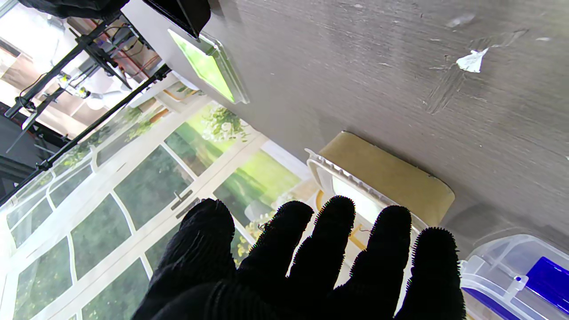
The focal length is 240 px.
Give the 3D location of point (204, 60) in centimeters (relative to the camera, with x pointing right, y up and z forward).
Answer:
(-13.5, 20.1, 44.6)

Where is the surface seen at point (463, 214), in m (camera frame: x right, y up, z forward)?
(0.198, -0.047, 0.258)

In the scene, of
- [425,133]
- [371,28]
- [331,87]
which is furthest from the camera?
[331,87]

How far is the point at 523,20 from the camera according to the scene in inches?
4.07

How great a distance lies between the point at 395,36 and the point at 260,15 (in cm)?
14.9

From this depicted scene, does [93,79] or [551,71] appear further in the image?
[93,79]

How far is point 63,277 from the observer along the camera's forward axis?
0.620 meters

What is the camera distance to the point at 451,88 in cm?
15.4

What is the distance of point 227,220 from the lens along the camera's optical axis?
0.098 metres

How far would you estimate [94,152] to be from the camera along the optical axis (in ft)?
2.951

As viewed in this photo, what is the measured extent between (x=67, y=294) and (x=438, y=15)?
2.788ft

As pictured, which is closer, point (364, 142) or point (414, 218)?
point (414, 218)

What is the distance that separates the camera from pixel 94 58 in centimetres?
164.4

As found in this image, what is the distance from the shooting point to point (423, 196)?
238mm

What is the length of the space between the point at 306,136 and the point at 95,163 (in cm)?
80.5

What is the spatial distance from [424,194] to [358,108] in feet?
0.350

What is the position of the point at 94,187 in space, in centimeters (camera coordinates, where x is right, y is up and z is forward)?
(-58.8, -5.7, 77.3)

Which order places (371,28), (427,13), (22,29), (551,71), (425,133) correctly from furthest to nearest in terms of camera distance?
(22,29)
(425,133)
(371,28)
(427,13)
(551,71)

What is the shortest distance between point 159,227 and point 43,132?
379.2cm

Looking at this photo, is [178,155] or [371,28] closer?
[371,28]

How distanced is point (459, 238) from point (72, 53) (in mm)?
2034

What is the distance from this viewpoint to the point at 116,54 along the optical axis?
6.699 feet

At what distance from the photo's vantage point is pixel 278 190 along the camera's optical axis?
21.76 inches
